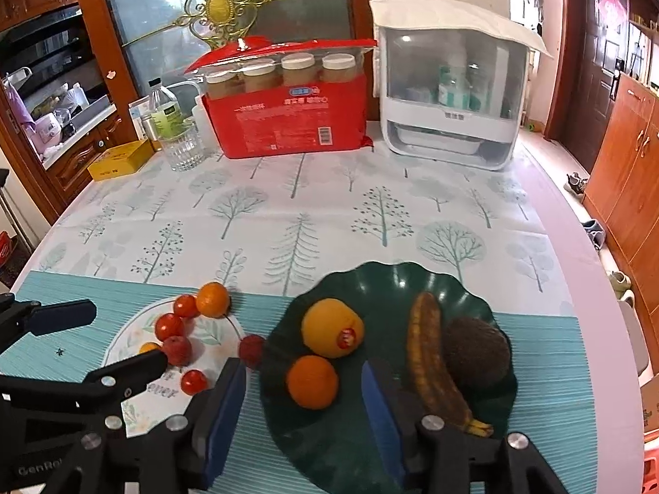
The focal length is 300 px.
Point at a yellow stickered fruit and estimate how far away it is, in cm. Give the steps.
Position in the image: (333, 330)
Endpoints: (307, 310), (355, 349)
Apparent size = sqrt((355 - 307)^2 + (349 - 310)^2) = 62 px
Real size ≈ 5.6 cm
Depth = focal length * real size / apparent size = 300 * 5.6 / 62 = 27.1 cm
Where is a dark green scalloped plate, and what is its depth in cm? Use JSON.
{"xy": [330, 444], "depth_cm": 23.2}
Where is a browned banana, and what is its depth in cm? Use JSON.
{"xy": [434, 384], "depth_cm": 22.2}
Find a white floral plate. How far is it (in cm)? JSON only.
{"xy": [213, 337], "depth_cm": 32.5}
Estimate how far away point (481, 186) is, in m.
0.429
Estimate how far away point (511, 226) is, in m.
0.368
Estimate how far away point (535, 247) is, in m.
0.339
